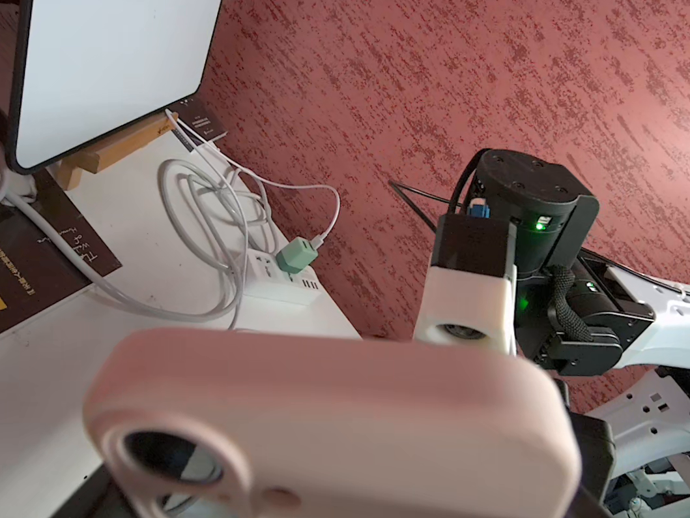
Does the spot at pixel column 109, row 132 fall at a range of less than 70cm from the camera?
yep

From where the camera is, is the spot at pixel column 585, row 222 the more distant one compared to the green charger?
nope

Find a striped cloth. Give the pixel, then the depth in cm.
No striped cloth in view, so I can't say.

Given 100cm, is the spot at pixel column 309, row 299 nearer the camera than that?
yep

